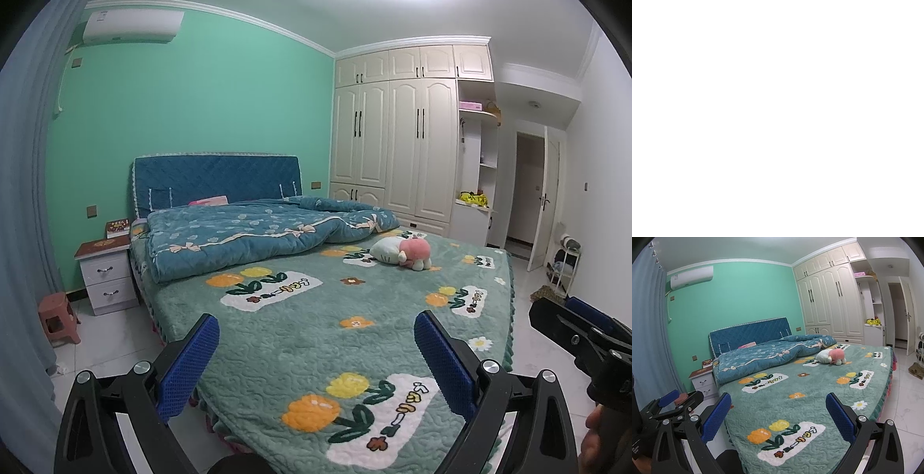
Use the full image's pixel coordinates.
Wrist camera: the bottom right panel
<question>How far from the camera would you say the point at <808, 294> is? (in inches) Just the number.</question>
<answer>102.8</answer>
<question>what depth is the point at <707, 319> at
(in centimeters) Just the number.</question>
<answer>182.4</answer>
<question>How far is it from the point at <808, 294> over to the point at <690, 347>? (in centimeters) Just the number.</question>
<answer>290.5</answer>
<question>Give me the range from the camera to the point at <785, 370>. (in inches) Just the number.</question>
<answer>39.8</answer>
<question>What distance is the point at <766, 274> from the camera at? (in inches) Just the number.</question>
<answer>91.5</answer>
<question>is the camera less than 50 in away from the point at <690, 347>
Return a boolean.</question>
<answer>False</answer>
